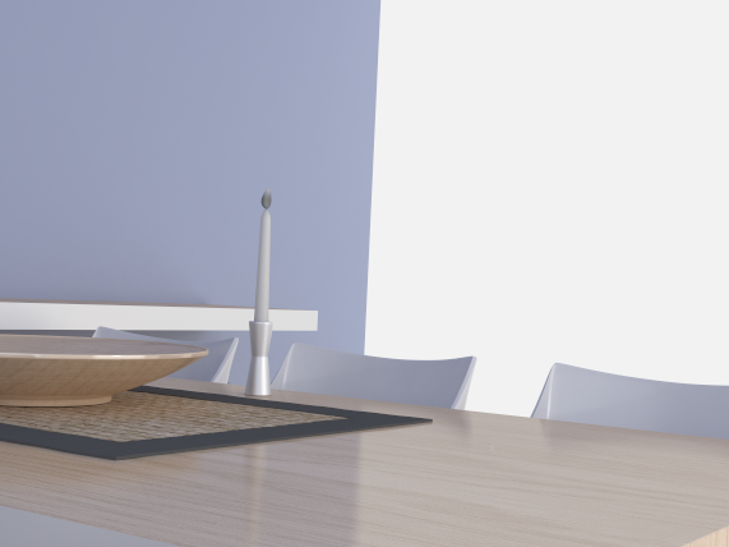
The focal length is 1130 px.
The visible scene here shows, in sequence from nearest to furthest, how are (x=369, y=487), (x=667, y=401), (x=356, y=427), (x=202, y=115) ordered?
(x=369, y=487)
(x=356, y=427)
(x=667, y=401)
(x=202, y=115)

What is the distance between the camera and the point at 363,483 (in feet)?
3.45

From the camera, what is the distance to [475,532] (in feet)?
2.79

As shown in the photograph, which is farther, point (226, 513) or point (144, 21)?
point (144, 21)

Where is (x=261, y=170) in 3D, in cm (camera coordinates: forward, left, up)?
(395, 36, 35)

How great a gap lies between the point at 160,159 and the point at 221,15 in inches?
21.8

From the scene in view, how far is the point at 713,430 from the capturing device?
1.83 m

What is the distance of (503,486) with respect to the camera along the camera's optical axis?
107 cm

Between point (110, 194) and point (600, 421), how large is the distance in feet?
6.38

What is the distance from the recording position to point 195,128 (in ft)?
12.1

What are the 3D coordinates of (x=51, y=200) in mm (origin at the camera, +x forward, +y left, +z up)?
(3243, 881, 205)

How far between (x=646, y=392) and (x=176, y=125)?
83.7 inches

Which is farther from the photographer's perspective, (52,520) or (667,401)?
(667,401)

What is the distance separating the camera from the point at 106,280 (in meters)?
3.41

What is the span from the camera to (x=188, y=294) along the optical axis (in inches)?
145

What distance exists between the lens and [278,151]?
13.2 ft

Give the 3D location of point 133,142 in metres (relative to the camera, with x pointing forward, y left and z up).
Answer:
(3.48, 0.70, 0.39)

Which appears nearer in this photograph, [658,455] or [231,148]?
[658,455]

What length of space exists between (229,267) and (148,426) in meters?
2.45

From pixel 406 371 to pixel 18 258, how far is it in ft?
4.65

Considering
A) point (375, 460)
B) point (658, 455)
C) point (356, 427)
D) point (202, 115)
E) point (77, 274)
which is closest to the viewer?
point (375, 460)

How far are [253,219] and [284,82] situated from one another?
1.67ft

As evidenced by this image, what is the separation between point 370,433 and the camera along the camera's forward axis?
144 cm
